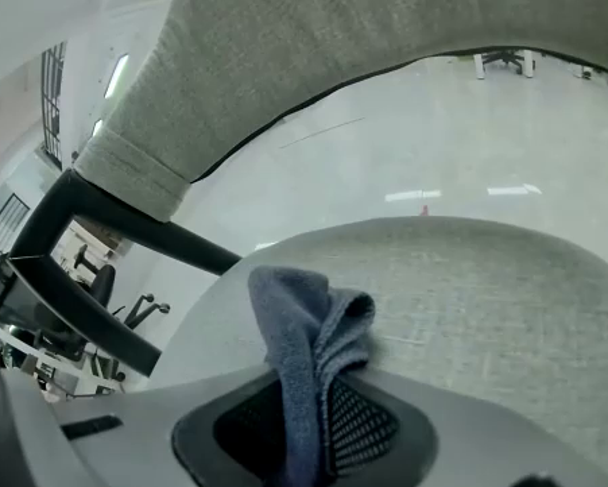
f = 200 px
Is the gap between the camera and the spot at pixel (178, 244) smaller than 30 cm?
Yes

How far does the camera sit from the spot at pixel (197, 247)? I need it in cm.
~23.8 cm

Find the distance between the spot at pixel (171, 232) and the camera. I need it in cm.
~21.3 cm

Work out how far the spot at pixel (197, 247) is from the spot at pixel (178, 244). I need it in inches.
~1.0 in

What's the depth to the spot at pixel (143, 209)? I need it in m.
~0.183 m

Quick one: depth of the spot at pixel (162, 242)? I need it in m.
~0.205 m

